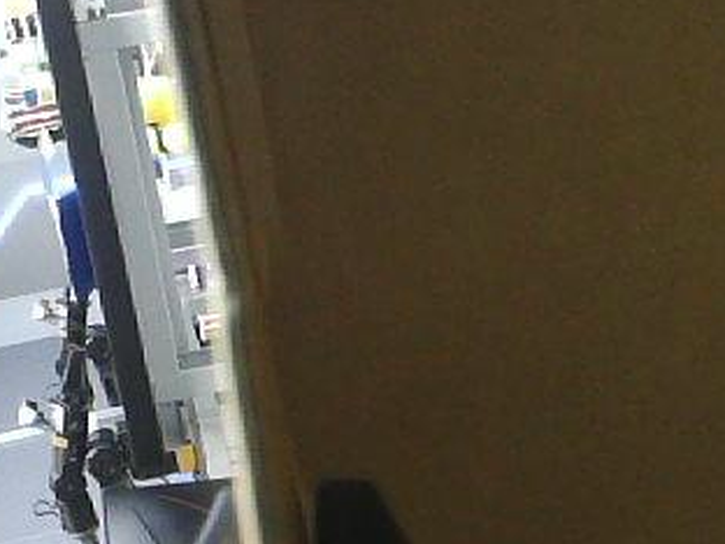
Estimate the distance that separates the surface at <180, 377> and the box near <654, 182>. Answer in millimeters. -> 1577 mm.
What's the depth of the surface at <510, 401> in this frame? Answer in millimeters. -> 136 mm.
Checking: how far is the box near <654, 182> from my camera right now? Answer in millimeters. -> 131 mm.
